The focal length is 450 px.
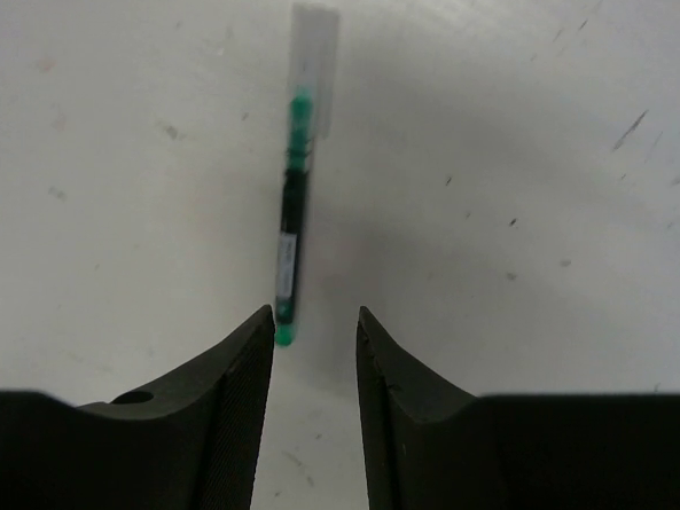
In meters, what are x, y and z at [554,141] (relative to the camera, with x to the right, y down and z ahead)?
(0.079, -0.042, 0.167)

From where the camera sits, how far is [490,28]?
5.98 inches

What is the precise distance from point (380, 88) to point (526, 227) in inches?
3.17

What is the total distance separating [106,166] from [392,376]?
156mm

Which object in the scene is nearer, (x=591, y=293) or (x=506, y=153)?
(x=506, y=153)

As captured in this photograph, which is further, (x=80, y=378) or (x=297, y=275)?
(x=80, y=378)

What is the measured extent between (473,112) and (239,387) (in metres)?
0.13

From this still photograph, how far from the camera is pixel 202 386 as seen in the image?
81mm

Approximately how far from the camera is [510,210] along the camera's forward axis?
180mm

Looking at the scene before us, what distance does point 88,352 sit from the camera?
232 mm

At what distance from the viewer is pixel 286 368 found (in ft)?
0.74

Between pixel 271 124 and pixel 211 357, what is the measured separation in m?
0.10

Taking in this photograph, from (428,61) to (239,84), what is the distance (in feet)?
0.23

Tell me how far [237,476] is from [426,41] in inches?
5.67

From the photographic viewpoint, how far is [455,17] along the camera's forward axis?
15.1 centimetres

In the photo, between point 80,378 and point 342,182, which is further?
point 80,378

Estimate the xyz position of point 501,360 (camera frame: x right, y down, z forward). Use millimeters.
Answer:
(77, 50, 214)

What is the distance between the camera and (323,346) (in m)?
0.22

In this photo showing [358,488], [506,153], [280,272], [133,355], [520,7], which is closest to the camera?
[520,7]

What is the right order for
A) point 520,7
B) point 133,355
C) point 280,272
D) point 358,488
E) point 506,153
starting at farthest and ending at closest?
1. point 358,488
2. point 133,355
3. point 280,272
4. point 506,153
5. point 520,7

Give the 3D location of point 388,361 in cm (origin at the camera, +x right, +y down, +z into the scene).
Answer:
(1.0, 2.3, 9.7)

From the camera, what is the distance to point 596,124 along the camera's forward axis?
0.16 meters

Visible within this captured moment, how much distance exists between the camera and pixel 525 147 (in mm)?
168
